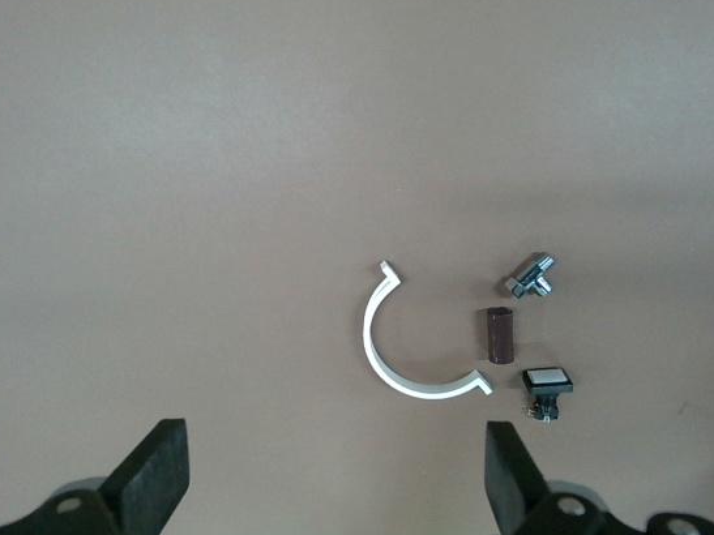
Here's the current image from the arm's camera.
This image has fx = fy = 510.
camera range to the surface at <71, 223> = 0.593 m
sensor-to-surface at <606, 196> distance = 0.558 m
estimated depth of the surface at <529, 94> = 0.537 m
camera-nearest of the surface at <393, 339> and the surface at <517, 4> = The surface at <517, 4>
